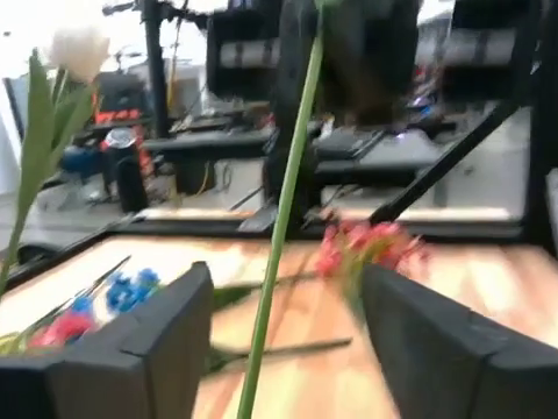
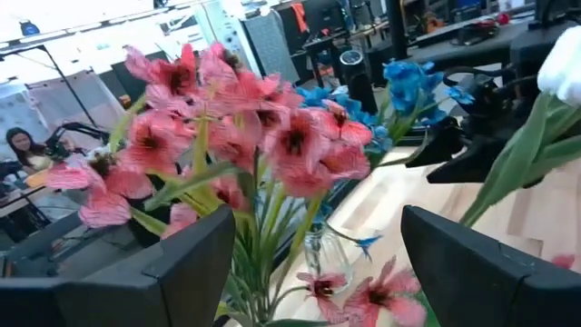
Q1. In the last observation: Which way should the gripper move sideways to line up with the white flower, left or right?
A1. Right.

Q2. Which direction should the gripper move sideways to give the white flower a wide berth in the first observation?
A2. Right.

